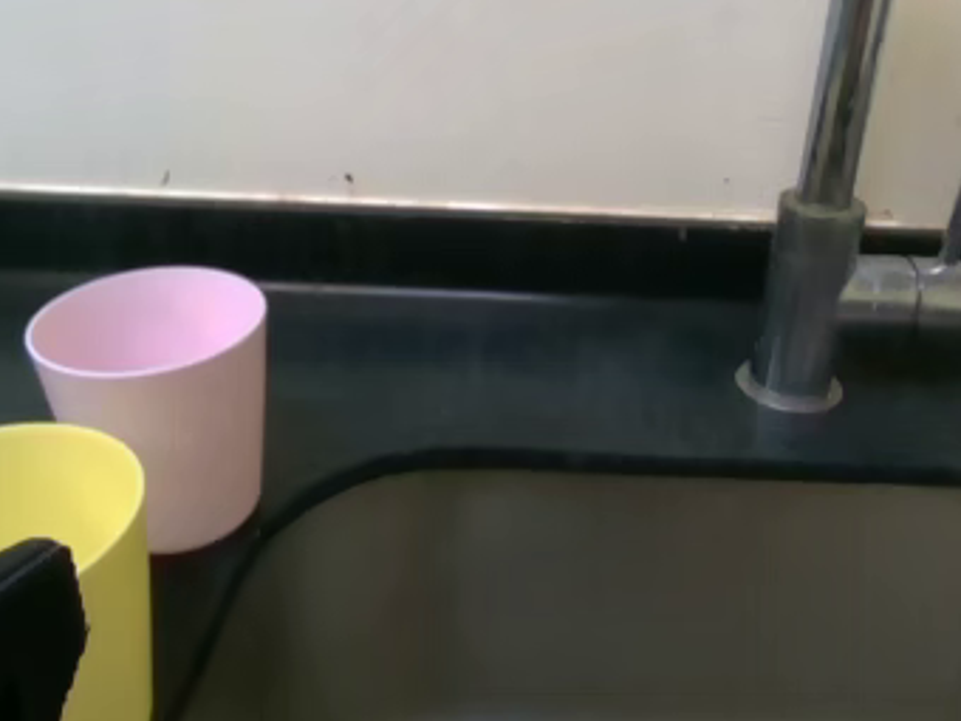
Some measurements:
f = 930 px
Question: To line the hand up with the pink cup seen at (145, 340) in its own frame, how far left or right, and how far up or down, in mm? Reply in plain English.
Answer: To center the pink cup seen at (145, 340) on the tool axis, the gripper moves 143 millimeters left and 102 millimeters down.

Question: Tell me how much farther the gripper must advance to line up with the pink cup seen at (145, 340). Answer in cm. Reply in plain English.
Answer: The forward distance from the fingertips along the tool axis to the pink cup seen at (145, 340) is 21 centimeters.

